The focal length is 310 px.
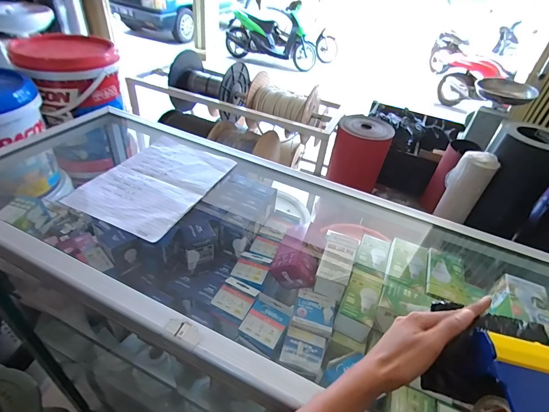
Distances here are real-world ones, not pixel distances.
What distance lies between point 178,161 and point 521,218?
4.828ft

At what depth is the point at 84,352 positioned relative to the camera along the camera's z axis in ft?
3.242

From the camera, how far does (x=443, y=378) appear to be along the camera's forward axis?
0.297 m

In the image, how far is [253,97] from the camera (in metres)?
1.454

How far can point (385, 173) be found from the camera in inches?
70.91

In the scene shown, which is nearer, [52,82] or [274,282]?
[274,282]

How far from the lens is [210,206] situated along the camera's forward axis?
60.3 centimetres

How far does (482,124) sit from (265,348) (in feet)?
5.451

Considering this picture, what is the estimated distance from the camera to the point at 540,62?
182.0cm

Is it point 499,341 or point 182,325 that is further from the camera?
point 182,325

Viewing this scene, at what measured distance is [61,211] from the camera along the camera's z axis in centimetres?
67.5

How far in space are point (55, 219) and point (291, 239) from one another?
505mm

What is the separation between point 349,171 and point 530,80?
1.355 meters

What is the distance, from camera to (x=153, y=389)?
730 millimetres

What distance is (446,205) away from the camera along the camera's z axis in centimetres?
128.4

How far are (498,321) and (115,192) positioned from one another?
21.74 inches

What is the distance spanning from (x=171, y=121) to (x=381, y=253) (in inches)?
48.51

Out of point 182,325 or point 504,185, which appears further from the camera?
point 504,185

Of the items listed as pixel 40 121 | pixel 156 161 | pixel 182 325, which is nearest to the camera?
pixel 182 325

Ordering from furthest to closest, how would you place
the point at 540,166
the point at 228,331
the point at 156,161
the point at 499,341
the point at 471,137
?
the point at 471,137 → the point at 540,166 → the point at 156,161 → the point at 228,331 → the point at 499,341

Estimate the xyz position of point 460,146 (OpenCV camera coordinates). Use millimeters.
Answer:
(794, -252, 1337)

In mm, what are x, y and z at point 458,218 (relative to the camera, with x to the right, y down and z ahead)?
(753, 50, 1283)

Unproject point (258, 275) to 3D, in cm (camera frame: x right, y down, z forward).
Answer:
(-2.9, 12.5, 56.2)
